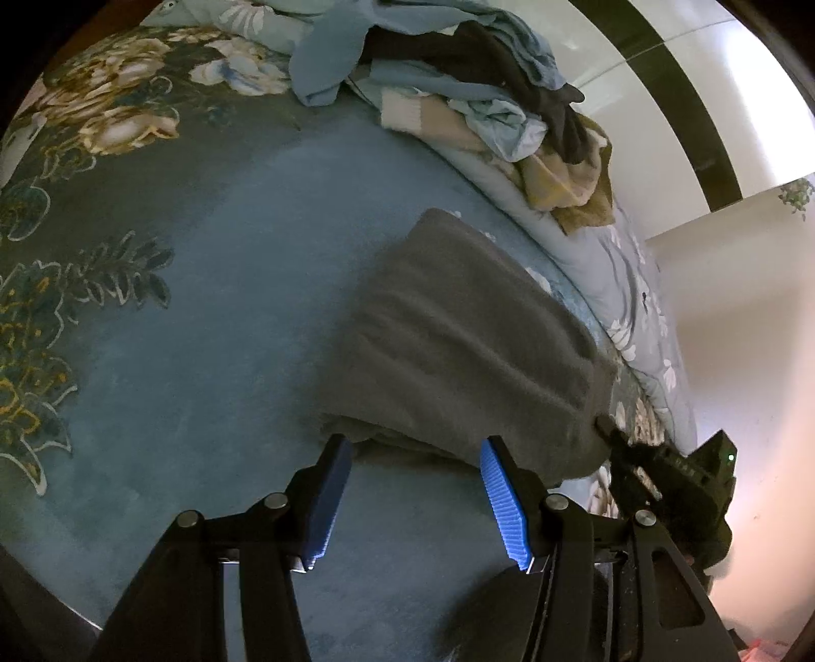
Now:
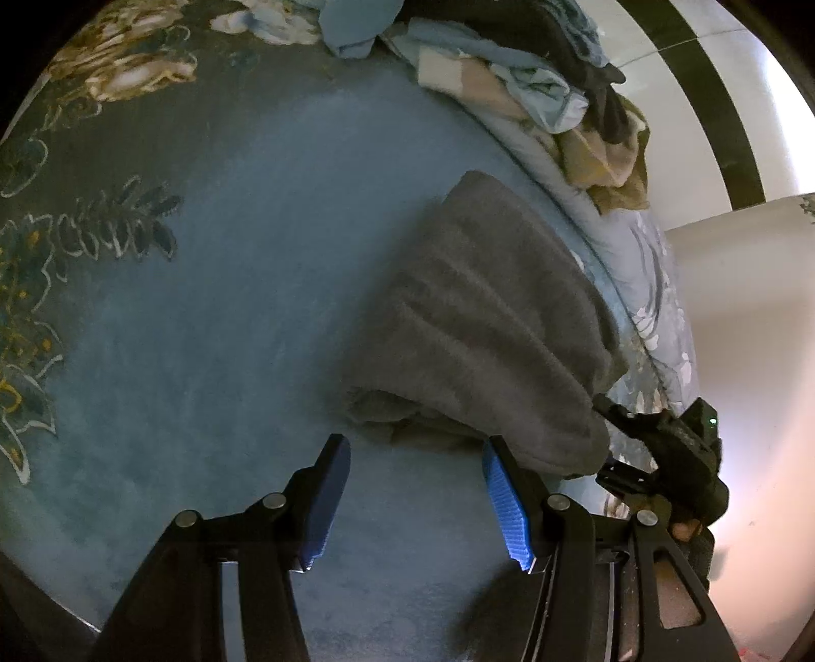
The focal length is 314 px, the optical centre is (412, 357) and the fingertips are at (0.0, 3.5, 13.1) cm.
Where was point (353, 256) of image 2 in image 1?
[321, 293]
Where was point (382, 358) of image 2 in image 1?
[348, 384]
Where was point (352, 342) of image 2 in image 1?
[321, 371]
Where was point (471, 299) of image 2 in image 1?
[430, 329]
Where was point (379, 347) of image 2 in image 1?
[345, 374]
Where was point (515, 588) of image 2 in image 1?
[496, 595]
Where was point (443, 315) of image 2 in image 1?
[402, 345]
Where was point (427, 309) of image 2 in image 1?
[385, 341]
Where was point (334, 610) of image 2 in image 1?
[315, 613]
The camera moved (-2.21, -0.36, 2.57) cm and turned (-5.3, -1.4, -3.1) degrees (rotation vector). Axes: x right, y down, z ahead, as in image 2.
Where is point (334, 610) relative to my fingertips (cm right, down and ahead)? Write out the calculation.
In image 1: (315, 613)
Lens distortion: too large to triangulate
Depth ~ 14.8 cm
Right of the camera ~ -5.0 cm
Down from the camera ~ 16.2 cm
From the fingertips = (right, down, depth) - fingertips = (-5.0, 16.2, 14.8) - (0.0, 3.5, 13.1) = (-5.0, 12.7, 1.7) cm
Between the fingers? no
